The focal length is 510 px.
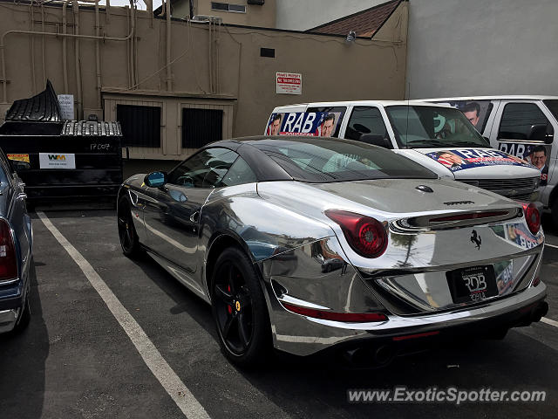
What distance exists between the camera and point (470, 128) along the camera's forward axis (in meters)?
7.01

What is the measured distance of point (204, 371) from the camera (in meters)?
3.15

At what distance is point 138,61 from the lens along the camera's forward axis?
39.1 ft

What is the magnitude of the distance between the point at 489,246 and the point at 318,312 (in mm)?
1002

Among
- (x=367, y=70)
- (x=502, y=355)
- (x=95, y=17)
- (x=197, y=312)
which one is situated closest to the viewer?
(x=502, y=355)

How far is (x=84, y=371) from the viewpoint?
3.12 metres

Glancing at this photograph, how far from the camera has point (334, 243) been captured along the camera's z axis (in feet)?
8.38

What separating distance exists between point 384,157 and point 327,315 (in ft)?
5.56

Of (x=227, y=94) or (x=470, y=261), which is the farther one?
(x=227, y=94)

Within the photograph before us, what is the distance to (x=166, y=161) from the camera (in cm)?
1242

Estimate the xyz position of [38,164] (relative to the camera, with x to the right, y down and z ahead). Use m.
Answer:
(-3.95, -0.74, 8.41)

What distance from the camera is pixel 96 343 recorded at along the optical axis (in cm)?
354

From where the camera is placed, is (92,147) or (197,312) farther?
(92,147)

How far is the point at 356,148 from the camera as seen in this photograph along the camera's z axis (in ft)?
13.1

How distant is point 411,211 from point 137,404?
5.89 ft

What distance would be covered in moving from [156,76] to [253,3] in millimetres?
8728

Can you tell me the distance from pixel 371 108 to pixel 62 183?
17.2 feet

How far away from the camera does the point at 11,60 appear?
11094 millimetres

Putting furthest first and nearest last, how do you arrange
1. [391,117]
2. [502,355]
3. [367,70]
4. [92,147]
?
[367,70] → [92,147] → [391,117] → [502,355]

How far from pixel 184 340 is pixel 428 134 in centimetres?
441

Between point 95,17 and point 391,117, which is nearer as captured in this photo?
point 391,117

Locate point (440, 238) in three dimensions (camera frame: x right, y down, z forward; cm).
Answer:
(83, 15, 262)

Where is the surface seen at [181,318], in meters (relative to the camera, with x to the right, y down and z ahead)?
(-0.76, 0.85, 4.02)
